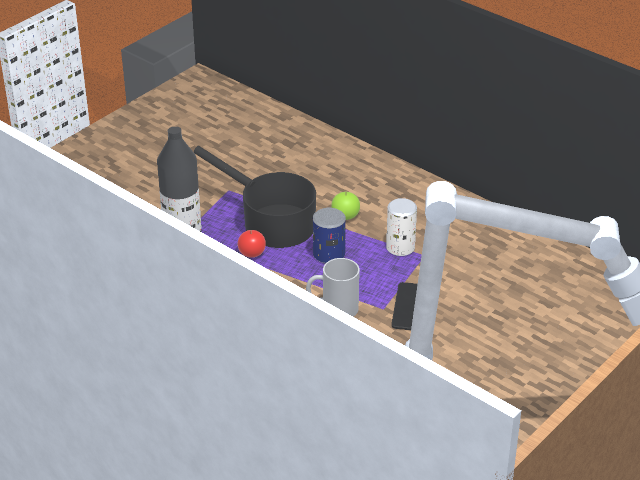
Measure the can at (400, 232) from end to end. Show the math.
Physical size: about 13.2 cm
Edge pixels: (400, 255), (402, 198)
Size in pixels = sqrt((402 - 400)^2 + (255 - 198)^2) = 57 px
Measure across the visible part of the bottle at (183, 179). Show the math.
Physical size: about 8.4 cm
Edge pixels: (159, 181), (197, 178)
Size in pixels = sqrt((197 - 159)^2 + (181 - 178)^2) = 38 px
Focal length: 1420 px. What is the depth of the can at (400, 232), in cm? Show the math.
Depth = focal length * physical size / size in pixels = 1420 * 13.2 / 57 = 328.8 cm
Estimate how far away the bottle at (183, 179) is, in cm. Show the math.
Depth = focal length * physical size / size in pixels = 1420 * 8.4 / 38 = 313.9 cm
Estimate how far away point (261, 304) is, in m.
2.337
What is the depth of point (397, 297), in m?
3.131
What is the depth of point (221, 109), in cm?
373.6
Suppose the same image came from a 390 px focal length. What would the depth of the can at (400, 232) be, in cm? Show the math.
Depth = focal length * physical size / size in pixels = 390 * 13.2 / 57 = 90.3 cm
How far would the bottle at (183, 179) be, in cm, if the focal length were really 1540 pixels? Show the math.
Depth = focal length * physical size / size in pixels = 1540 * 8.4 / 38 = 340.4 cm
